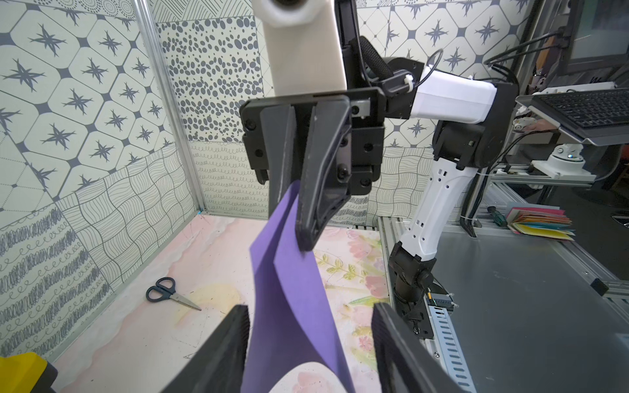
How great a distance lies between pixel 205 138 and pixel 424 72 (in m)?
0.77

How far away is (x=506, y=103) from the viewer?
0.34 metres

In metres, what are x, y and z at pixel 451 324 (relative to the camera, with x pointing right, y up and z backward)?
(0.321, -0.282, -0.499)

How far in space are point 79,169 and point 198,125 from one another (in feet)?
1.18

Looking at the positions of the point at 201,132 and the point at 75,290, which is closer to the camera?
the point at 75,290

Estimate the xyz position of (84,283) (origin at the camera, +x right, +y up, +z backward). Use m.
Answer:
(-0.559, -0.214, -0.544)

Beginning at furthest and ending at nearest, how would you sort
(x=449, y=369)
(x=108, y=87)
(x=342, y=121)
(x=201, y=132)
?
(x=201, y=132), (x=108, y=87), (x=449, y=369), (x=342, y=121)

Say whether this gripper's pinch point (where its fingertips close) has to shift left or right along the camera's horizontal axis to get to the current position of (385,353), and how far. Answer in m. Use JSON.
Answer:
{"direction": "right", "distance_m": 0.027}

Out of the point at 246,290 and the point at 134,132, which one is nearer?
the point at 246,290

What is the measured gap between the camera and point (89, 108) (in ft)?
1.78

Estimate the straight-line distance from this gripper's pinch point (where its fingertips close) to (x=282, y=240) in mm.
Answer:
38

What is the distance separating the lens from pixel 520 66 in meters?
0.54

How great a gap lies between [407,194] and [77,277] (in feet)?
3.15

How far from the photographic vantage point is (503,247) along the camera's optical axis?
679 mm

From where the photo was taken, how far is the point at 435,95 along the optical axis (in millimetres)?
299

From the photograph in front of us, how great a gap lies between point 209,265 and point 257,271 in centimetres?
69.1

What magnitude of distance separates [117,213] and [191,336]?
0.39 meters

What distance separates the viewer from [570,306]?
522mm

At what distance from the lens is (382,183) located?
77.8 cm

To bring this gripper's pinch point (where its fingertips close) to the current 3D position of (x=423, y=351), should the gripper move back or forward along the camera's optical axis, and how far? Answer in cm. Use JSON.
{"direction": "back", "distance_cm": 2.7}

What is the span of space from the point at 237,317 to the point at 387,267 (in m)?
0.63

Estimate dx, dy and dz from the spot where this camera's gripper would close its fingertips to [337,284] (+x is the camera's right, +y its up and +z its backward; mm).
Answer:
(74, -188, -508)

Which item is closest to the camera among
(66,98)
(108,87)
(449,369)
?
(449,369)

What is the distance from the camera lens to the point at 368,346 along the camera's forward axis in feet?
1.55

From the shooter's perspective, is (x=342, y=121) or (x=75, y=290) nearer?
(x=342, y=121)

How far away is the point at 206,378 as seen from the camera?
59 millimetres

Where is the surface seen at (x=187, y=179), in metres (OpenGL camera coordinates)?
(-0.495, 0.046, -0.889)
